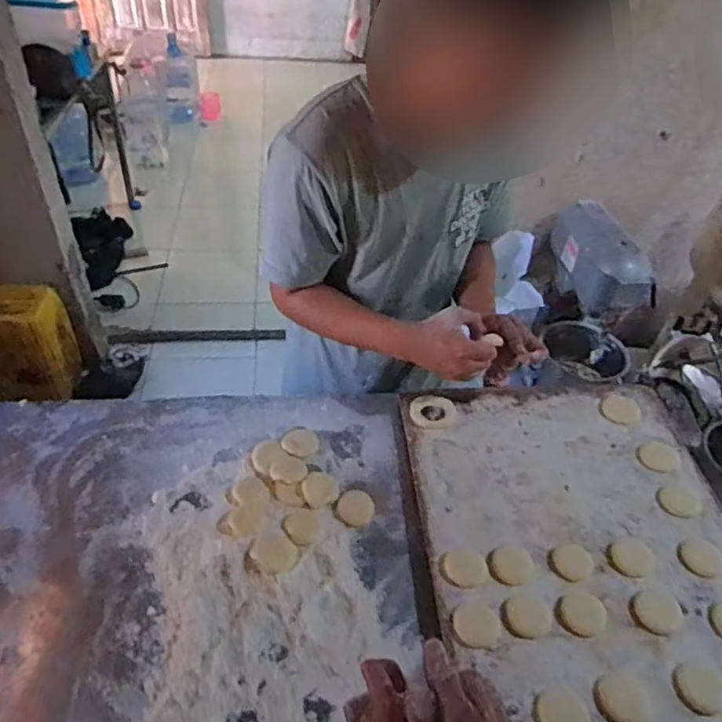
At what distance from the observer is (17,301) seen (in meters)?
1.757

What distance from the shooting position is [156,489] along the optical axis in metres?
0.816

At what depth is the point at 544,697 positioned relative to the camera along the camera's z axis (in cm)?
65.1

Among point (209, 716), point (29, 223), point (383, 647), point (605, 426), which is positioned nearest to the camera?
point (209, 716)

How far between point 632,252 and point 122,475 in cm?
144.4

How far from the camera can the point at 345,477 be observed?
33.46 inches

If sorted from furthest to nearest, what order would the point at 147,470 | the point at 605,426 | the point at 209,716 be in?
1. the point at 605,426
2. the point at 147,470
3. the point at 209,716

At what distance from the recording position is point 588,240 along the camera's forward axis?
1.739 metres

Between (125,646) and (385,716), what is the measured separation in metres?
0.337

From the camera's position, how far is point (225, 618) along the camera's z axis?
699 millimetres

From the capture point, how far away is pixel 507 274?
187.6cm

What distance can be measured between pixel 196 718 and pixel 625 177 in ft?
5.877

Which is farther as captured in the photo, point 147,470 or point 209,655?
point 147,470

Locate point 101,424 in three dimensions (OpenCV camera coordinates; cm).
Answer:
(-37.8, 9.3, 87.3)

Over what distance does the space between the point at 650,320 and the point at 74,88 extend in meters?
2.105

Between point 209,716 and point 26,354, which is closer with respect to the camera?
point 209,716

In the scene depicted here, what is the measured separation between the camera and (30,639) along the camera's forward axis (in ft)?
2.202

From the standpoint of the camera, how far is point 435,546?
2.510 feet

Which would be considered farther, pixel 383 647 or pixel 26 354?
pixel 26 354

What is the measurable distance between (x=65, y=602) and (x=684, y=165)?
1908mm

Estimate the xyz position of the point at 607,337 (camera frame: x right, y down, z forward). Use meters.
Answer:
(0.804, -0.078, 1.952)

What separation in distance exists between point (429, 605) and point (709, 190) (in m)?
1.680

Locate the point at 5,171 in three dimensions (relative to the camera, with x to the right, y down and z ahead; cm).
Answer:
(-101.3, -54.0, 170.6)
